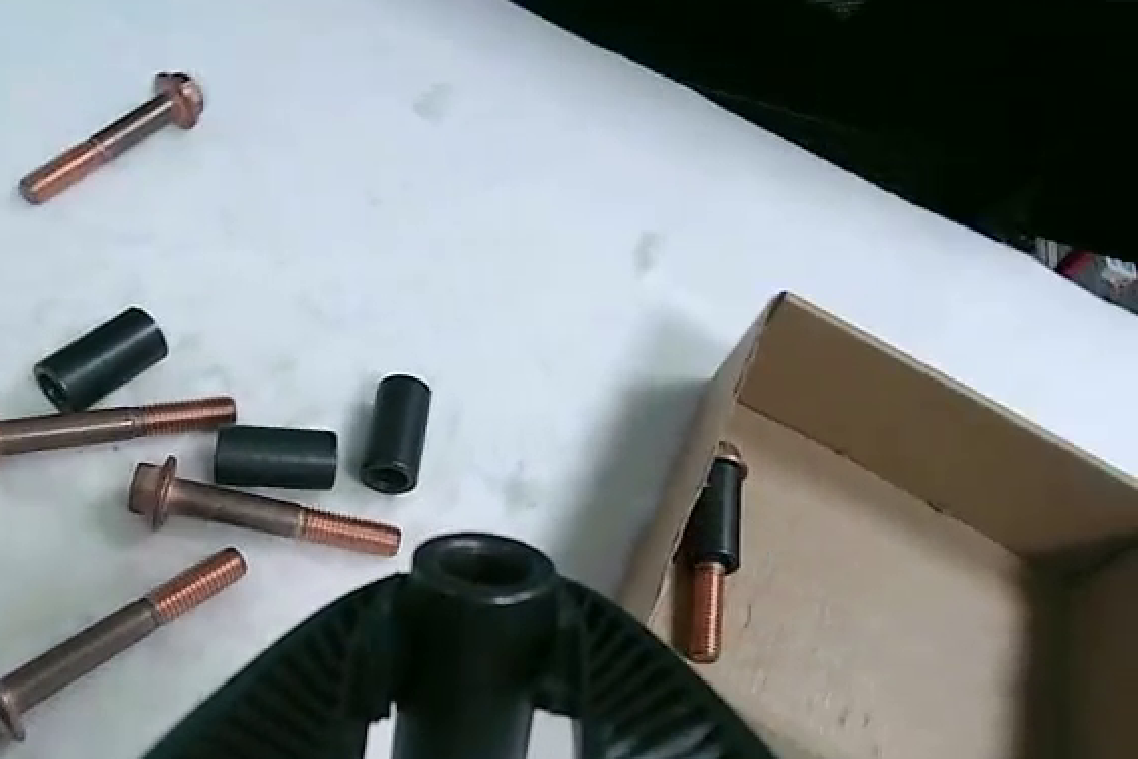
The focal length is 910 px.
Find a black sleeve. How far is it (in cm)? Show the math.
Pixel: (458, 677)
Endpoints: (403, 678), (533, 688)
Size in the image = √((533 - 403)² + (688 - 678)²) = 130 px
Physical size ≈ 1.8 cm
Depth = focal length · physical size / size in the image = 910 · 1.8 / 130 = 12.6 cm
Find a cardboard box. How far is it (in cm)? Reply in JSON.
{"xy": [939, 445], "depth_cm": 30.8}
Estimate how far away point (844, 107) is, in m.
0.575
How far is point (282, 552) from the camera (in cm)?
25.5
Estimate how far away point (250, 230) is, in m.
0.313
